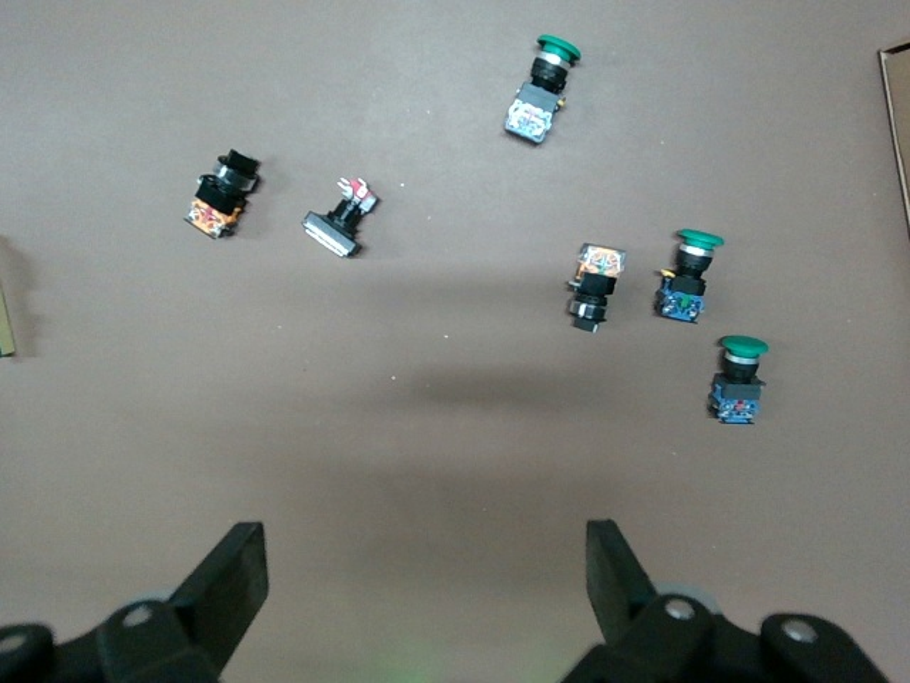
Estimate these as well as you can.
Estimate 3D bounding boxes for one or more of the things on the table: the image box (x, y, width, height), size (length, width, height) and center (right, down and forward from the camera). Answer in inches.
green push button switch: [537, 34, 45, 31]; [1.4, 0.5, 1.2]; [3.3, -9.4, 17.7] in
green push button switch: [678, 229, 47, 21]; [1.4, 0.6, 1.0]; [8.5, -3.6, 19.1] in
green push button switch: [721, 336, 48, 23]; [1.3, 0.6, 1.2]; [10.4, 0.1, 19.8] in

